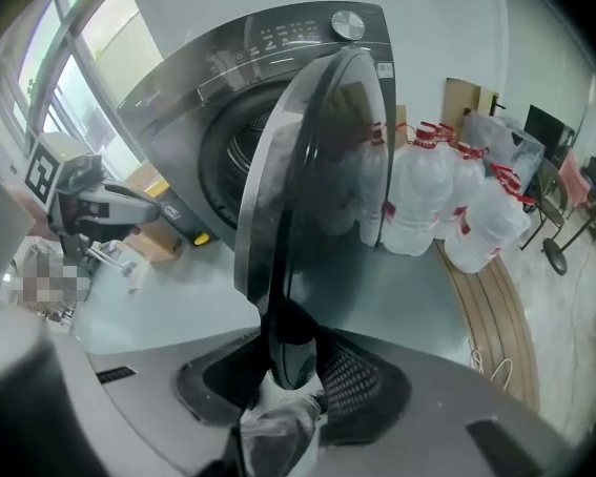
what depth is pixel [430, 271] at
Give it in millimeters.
around 635 millimeters
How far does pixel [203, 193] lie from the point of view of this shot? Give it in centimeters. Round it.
around 39 centimeters
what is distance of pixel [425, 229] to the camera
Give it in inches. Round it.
around 22 inches
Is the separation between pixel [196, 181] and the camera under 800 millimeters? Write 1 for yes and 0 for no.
1
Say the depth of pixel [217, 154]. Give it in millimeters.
around 331 millimeters
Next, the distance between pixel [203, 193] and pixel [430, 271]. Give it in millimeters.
around 979 millimeters
